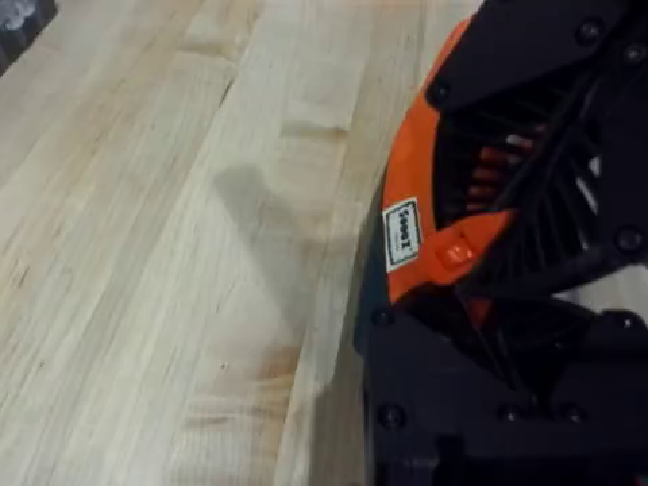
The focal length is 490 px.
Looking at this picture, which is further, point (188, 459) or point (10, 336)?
point (10, 336)

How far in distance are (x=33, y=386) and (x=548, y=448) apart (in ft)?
0.758

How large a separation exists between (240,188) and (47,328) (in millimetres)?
127

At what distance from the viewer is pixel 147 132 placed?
0.324 m

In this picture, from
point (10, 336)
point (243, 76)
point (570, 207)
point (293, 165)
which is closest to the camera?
point (570, 207)

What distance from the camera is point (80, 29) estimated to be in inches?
14.39

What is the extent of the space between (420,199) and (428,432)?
89 mm

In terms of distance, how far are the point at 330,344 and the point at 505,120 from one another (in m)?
0.158

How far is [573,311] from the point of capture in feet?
0.491

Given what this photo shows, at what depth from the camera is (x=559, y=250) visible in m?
0.129

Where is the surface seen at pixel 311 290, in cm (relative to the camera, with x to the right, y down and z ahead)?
(-0.7, 2.7, 27.7)

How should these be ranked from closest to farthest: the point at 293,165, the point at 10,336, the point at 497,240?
the point at 497,240, the point at 10,336, the point at 293,165

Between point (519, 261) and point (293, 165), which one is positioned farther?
point (293, 165)

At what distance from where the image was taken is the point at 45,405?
0.235 m

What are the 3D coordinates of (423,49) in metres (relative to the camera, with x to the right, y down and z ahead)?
(0.081, -0.157, 0.397)

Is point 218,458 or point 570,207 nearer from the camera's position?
point 570,207

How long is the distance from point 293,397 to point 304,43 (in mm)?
269

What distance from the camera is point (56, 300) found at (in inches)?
10.29

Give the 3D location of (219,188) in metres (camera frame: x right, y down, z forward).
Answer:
(-0.063, -0.033, 0.307)

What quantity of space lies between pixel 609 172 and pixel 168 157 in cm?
26.3

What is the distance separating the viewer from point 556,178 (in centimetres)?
12.9

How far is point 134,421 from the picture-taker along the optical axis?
23.4cm

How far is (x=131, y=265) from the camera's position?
0.903ft
